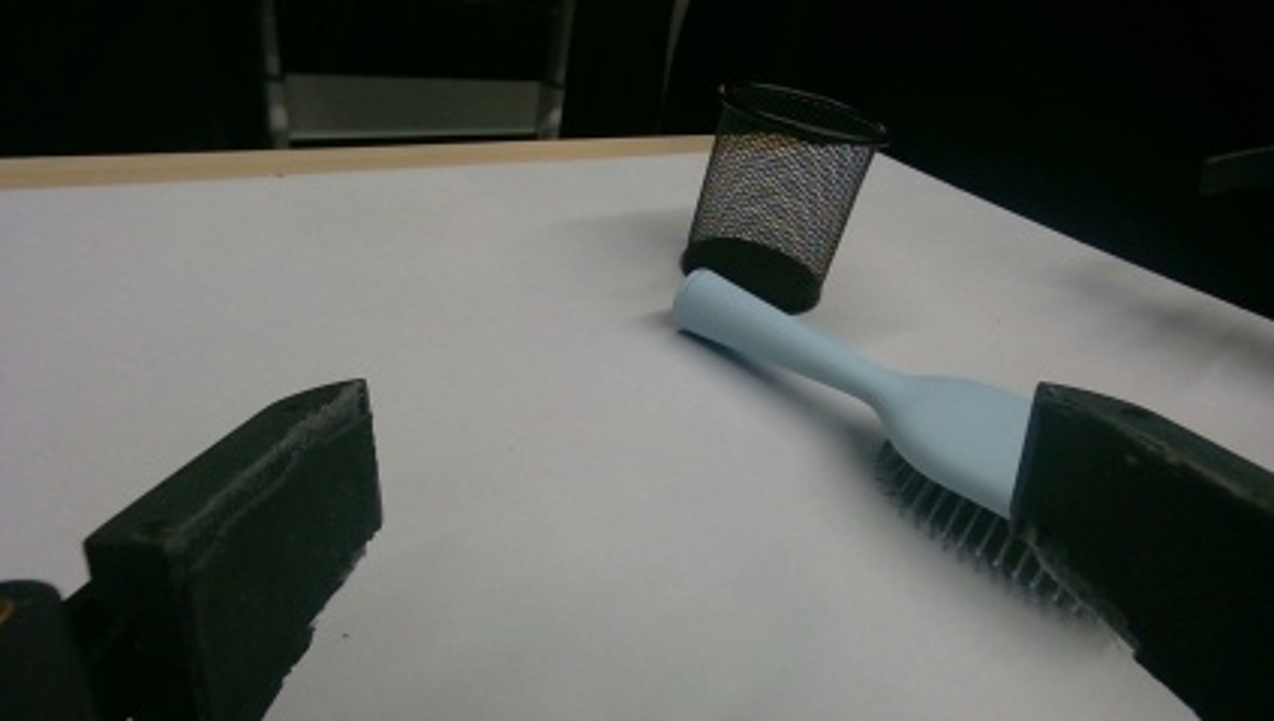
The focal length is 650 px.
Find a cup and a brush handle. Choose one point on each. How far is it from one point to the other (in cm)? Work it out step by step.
Cup: pixel (794, 148), depth ≈ 30.1 cm
Brush handle: pixel (722, 313), depth ≈ 29.4 cm
Offset across the image ≈ 8.5 cm
Depth offset = 30.1 - 29.4 = 0.7 cm
Total distance = √(offset across the image² + depth offset²) = √(8.5² + 0.7²) = 8.5 cm
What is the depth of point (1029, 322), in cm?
41.4
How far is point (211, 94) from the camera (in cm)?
125.9
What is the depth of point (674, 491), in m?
0.227
